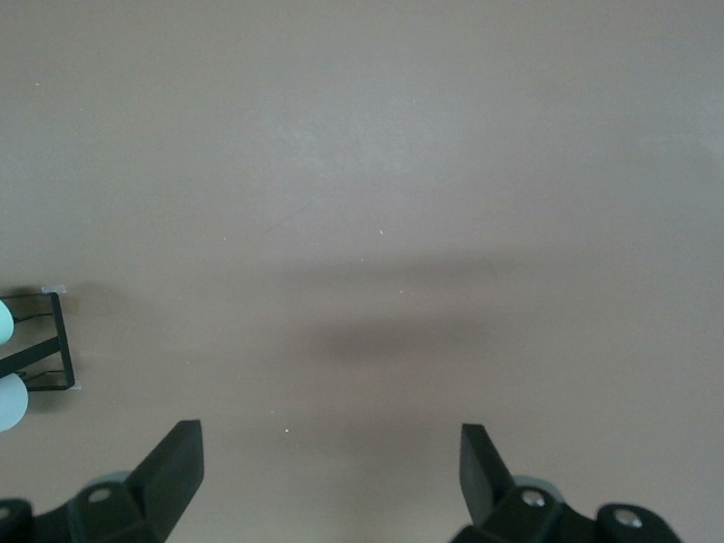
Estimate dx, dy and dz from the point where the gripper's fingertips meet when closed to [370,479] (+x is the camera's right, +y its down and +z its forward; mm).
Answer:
(19, 227, 443)

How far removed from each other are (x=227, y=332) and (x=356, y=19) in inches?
16.34

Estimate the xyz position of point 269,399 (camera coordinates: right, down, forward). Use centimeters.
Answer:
(-12.8, 17.1, 58.9)

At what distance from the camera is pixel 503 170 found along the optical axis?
1.753 ft

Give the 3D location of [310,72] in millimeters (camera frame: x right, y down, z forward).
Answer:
(-64, -238, 518)

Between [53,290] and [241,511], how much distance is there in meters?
0.397

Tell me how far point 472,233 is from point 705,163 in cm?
29.4

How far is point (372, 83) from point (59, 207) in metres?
0.422

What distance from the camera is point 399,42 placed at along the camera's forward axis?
51.0 cm

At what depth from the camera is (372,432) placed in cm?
59.5

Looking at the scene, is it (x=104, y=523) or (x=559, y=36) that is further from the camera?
(x=559, y=36)

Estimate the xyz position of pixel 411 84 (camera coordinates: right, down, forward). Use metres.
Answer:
(0.055, -0.225, 0.519)

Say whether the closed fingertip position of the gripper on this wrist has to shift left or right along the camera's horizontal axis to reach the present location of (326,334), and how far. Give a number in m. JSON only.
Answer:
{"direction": "left", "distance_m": 0.039}

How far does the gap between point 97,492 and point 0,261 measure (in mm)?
612

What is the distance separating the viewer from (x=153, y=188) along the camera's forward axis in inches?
21.38

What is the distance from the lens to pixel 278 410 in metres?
0.591

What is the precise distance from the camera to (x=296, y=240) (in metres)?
0.553

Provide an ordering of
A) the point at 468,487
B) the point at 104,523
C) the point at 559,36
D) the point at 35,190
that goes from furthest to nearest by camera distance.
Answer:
1. the point at 35,190
2. the point at 559,36
3. the point at 468,487
4. the point at 104,523

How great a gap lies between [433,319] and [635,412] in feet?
0.996

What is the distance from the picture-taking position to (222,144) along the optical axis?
0.533m

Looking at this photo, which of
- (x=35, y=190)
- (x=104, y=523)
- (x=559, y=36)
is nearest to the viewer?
(x=104, y=523)

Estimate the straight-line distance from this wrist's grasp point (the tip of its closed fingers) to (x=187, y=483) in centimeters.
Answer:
5.3

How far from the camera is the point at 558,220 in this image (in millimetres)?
544

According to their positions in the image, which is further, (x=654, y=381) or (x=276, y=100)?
(x=654, y=381)

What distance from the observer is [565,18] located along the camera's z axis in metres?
0.504

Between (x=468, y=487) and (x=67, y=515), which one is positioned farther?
(x=468, y=487)

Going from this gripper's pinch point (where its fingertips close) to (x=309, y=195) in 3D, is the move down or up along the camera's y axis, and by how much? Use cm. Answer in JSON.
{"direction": "up", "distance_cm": 15.7}
